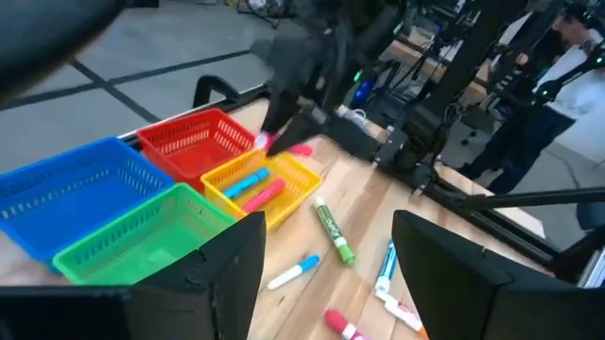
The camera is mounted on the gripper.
### Along the gripper's pointing direction, how far is the fingertip plane from the yellow bin @ column 283, row 193? Tell me briefly.
Approx. 37.0cm.

### The green marker @ column 333, row 231: left or right of the hand? Tell me briefly.
Easy: right.

### How far should the fingers shift up or down, in the wrist frame, to be in line with the green marker @ column 333, row 231? Tell me briefly.
Target offset 18.8cm down.

### quick check: the red marker @ column 265, row 195 left or right of the tool tip
Tell me briefly.
Easy: left.

### How much more forward travel do the fingers need to be level with the green marker @ column 333, row 231? Tell me briefly.
Roughly 31.2cm.

